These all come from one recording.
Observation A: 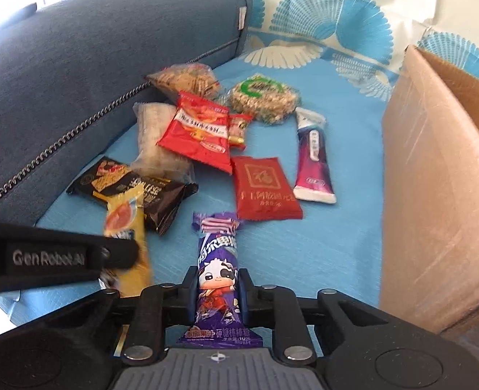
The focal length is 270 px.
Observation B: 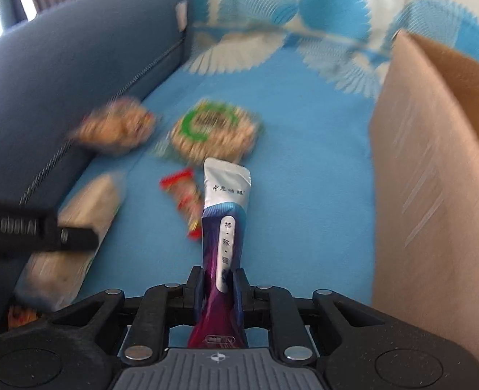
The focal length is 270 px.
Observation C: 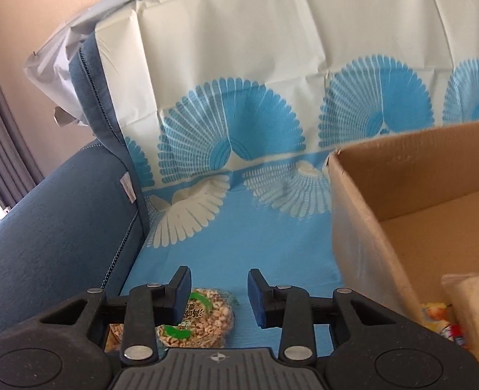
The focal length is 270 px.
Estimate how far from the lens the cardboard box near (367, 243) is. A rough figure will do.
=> 7 inches
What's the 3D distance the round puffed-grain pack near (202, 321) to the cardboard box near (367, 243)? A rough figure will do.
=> 7 inches
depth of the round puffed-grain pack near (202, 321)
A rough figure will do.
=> 10 inches
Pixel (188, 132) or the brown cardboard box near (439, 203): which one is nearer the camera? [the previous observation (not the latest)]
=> the brown cardboard box near (439, 203)
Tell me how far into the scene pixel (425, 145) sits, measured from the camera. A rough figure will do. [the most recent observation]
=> 9 inches
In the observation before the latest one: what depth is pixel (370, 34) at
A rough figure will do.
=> 14 inches
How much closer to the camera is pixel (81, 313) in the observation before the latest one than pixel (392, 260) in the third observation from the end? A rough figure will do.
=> 4 inches
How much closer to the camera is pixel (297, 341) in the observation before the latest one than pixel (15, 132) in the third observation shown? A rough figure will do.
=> 23 inches
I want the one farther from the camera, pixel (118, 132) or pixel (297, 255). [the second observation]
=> pixel (118, 132)
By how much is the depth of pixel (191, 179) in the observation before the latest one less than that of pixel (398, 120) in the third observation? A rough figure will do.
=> 8 inches
